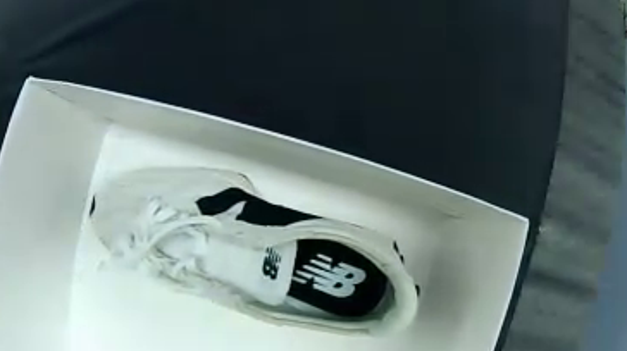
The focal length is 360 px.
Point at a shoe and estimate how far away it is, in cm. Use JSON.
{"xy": [192, 226], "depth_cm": 25.7}
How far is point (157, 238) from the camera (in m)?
0.26
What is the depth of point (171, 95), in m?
0.33
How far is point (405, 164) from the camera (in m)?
0.35
